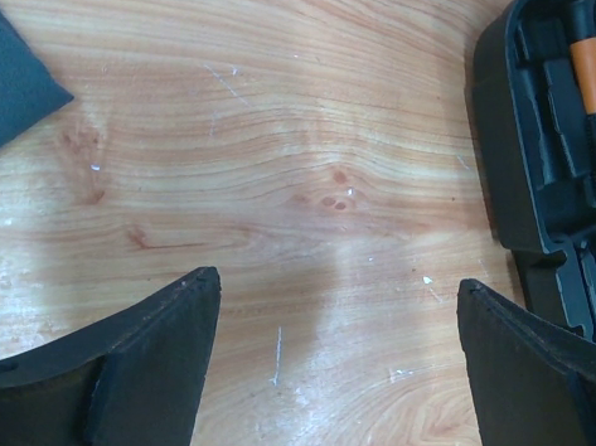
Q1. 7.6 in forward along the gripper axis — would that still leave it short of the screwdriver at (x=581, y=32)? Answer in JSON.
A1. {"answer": false}

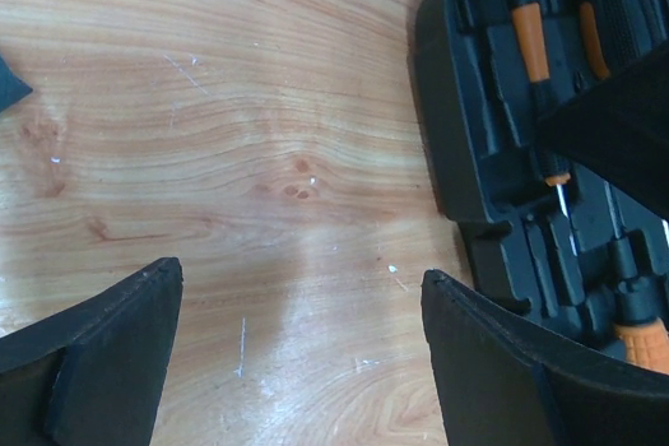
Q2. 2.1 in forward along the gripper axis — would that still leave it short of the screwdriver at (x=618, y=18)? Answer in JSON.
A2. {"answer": true}

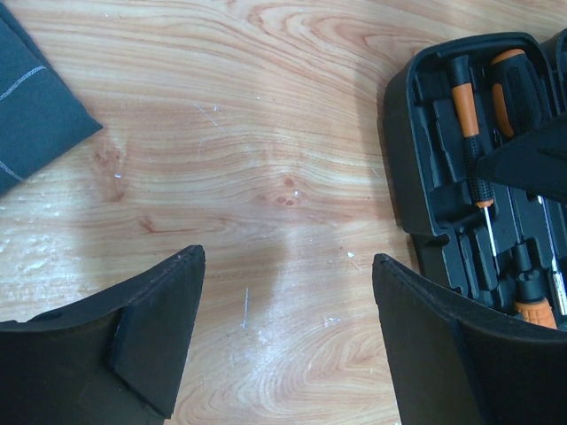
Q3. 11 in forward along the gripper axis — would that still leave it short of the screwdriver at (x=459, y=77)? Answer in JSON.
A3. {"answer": false}

